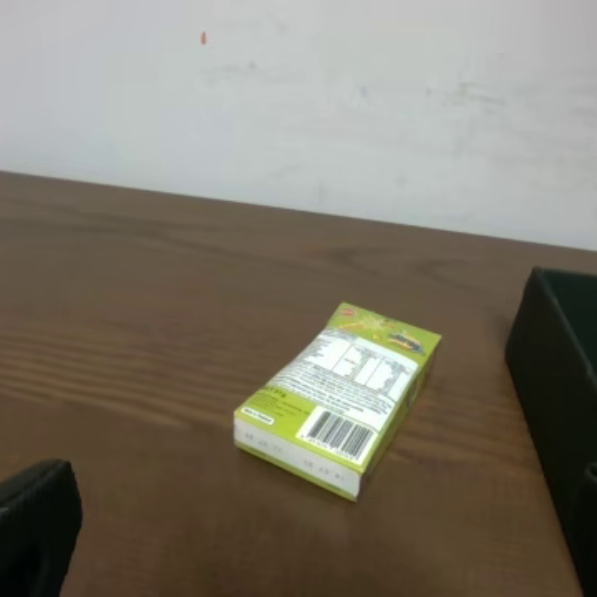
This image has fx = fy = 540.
**To pick up the small yellow-green carton seen at (315,423), how wide is it across in cm? Digits only.**
7.4

**What depth does the camera see the small yellow-green carton seen at (315,423) at in cm? Digits only.**
29.1

